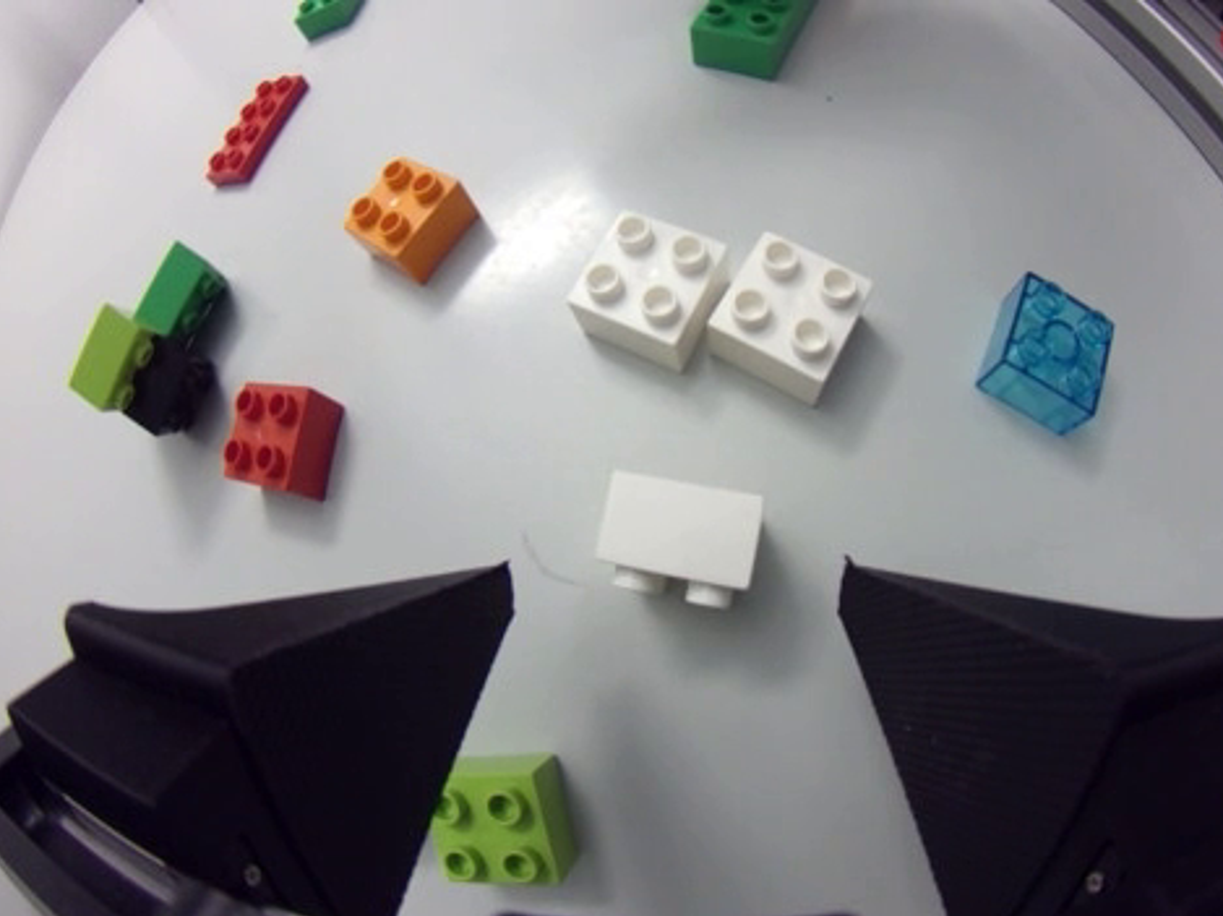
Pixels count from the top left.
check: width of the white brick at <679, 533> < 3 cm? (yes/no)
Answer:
yes
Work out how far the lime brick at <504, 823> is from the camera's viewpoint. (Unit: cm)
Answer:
Looks like 11.0 cm.
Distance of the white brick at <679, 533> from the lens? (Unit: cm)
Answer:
It's roughly 11.6 cm from the lens.
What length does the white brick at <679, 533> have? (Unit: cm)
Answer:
around 3.2 cm
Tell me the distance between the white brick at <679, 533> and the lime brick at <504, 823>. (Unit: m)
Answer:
Looks like 0.080 m.
